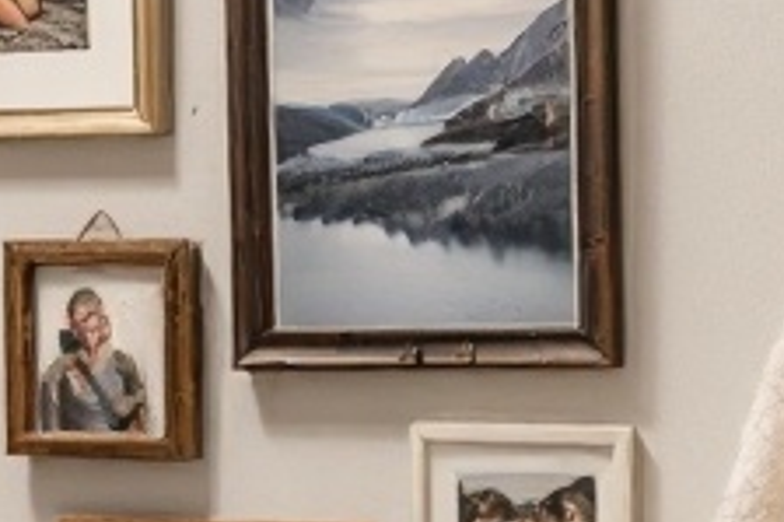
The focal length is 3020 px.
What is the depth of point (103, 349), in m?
1.919
